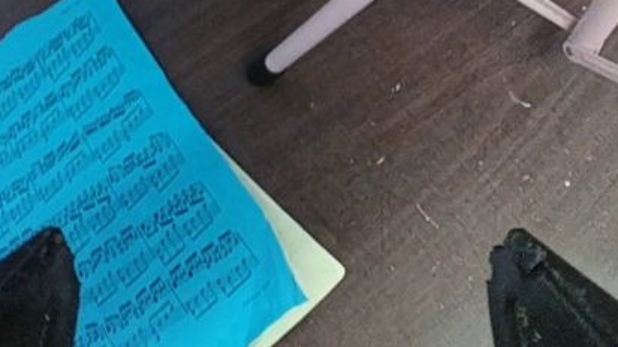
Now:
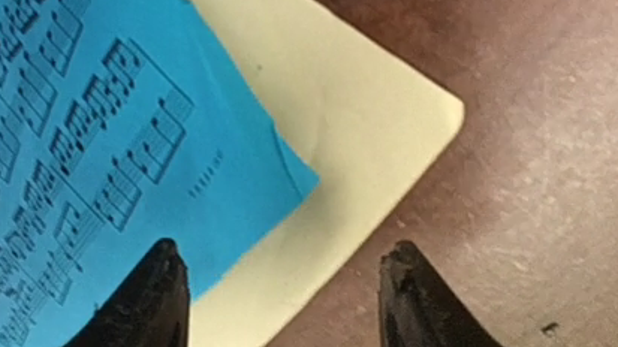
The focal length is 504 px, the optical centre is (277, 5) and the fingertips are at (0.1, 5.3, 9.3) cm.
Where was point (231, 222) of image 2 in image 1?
[259, 318]
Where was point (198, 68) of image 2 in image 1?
[267, 248]
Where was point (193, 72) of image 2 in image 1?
[264, 249]
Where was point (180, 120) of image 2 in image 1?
[250, 268]
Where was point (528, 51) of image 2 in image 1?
[374, 255]
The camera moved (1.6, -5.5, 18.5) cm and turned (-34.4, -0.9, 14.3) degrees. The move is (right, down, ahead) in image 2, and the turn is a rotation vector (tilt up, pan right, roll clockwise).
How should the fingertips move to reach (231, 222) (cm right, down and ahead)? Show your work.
Match in image 1: (259, 318)
Lens distortion: too large to triangulate
Depth ≈ 12.5 cm
Right of the camera ≈ -1.2 cm
Down from the camera ≈ 5.8 cm
From the fingertips = (right, down, depth) - fingertips = (-1.2, 5.8, 12.5) - (0.1, 5.3, 9.3) = (-1.3, 0.5, 3.2) cm
Between the fingers? no
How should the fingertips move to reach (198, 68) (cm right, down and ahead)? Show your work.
Match in image 1: (267, 248)
Lens distortion: too large to triangulate
Depth ≈ 12.2 cm
Right of the camera = (x - centre x) · depth / focal length = (198 - 277) · 12.2 / 504 = -1.9 cm
Down from the camera = (y - centre y) · depth / focal length = (68 - 5) · 12.2 / 504 = 1.5 cm
From the fingertips = (right, down, depth) - fingertips = (-1.9, 1.5, 12.2) - (0.1, 5.3, 9.3) = (-2.0, -3.8, 2.9) cm
Between the fingers? no
